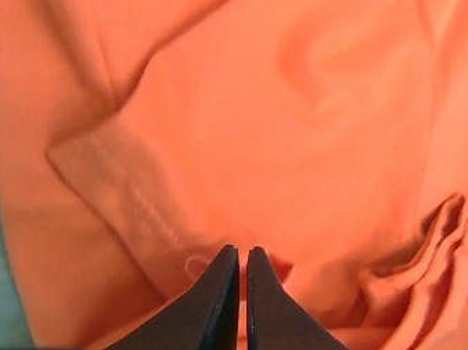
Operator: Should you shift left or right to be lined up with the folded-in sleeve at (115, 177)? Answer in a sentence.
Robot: To reach the folded-in sleeve at (115, 177), the hand has to go left.
